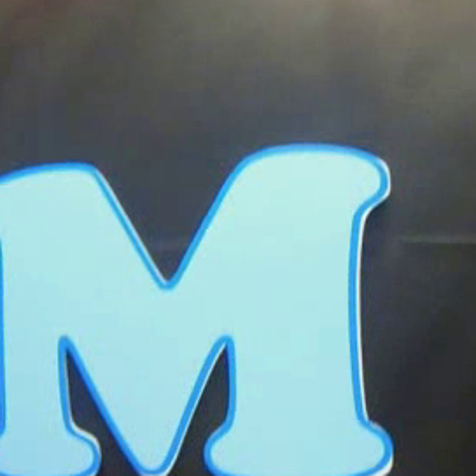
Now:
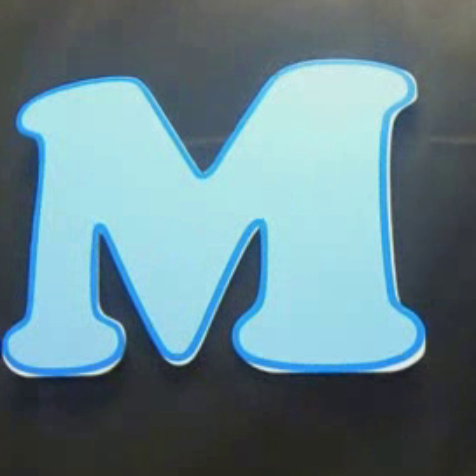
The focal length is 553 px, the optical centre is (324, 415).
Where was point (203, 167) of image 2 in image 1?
[167, 275]
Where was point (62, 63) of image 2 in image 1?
[15, 139]
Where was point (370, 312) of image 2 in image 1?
[338, 429]
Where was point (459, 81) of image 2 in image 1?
[436, 163]
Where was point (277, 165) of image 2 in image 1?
[243, 272]
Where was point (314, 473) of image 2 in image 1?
out of view
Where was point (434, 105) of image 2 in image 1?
[409, 196]
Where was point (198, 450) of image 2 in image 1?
out of view
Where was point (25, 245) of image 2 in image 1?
out of view
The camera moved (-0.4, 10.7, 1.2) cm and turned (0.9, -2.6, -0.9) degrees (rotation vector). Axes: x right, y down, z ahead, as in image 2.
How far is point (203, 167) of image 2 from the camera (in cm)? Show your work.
In image 1: (167, 275)
Lens distortion: too large to triangulate
Estimated depth ≈ 39.4 cm
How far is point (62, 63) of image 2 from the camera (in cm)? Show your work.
In image 1: (15, 139)
Lens distortion: too large to triangulate
Estimated depth ≈ 37.6 cm
